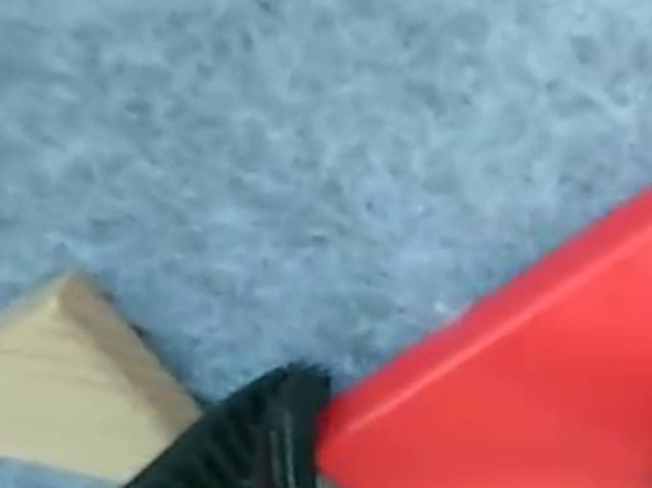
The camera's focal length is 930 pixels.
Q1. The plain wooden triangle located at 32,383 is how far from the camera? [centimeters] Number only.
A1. 11.0

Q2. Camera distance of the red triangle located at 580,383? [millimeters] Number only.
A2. 104

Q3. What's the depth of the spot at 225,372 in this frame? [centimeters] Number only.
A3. 11.8

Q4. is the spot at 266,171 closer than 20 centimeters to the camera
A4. Yep

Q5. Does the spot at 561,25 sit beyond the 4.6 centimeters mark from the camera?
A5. Yep

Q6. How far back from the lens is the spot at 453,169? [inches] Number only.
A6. 4.0

